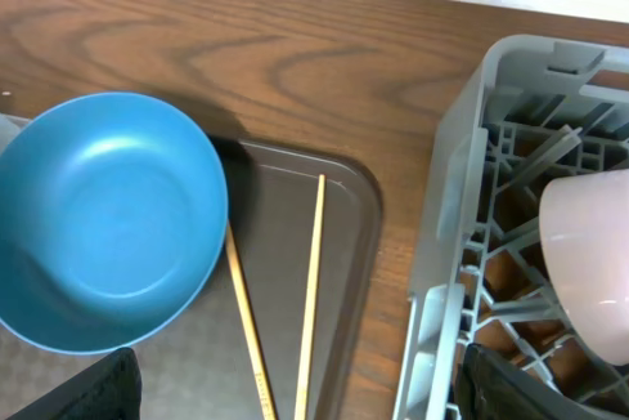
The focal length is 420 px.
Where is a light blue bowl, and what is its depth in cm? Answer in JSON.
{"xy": [99, 224], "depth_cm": 35.8}
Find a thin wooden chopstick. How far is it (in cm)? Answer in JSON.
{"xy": [305, 358], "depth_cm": 31.6}
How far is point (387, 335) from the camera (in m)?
0.319
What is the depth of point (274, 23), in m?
0.397
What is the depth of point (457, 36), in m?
0.377
